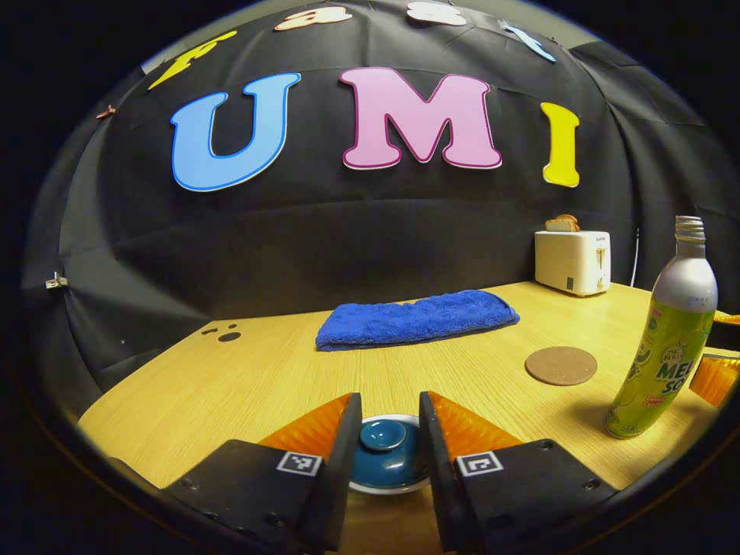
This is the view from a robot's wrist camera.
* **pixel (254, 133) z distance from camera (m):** 0.405
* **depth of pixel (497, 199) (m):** 0.512
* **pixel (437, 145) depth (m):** 0.459
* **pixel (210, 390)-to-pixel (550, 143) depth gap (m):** 0.200
